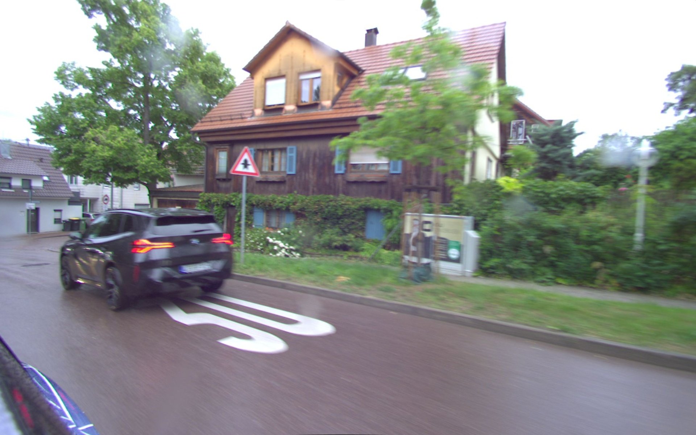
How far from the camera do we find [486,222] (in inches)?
450

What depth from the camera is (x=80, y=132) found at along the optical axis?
1905 cm

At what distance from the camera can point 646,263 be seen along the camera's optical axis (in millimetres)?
7636

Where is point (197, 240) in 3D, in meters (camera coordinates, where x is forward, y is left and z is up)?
(5.36, 2.15, -0.34)

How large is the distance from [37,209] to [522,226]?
34931mm

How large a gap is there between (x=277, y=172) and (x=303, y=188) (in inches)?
67.8

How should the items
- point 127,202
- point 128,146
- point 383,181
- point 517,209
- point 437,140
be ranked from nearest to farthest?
point 437,140 < point 517,209 < point 383,181 < point 128,146 < point 127,202

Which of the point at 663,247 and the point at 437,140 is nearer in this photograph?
the point at 437,140

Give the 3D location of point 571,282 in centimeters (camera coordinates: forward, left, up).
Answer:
(816, -517, -145)

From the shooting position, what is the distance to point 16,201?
27356 mm

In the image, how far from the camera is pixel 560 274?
27.8 feet

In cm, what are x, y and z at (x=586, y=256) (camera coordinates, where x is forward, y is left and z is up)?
(820, -553, -88)

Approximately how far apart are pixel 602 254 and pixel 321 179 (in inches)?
379

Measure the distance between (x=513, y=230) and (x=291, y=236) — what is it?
7.69m

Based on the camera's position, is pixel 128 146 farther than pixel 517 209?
Yes

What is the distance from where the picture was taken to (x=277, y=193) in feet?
51.4

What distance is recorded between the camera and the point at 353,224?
13.7m

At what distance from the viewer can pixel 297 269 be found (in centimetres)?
811

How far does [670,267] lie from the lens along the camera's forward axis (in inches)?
279

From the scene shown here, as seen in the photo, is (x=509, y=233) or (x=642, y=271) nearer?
(x=642, y=271)

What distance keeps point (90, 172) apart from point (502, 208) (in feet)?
63.4

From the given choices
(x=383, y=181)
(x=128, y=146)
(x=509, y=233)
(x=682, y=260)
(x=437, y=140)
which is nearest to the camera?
(x=437, y=140)

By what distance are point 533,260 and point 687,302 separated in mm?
2727
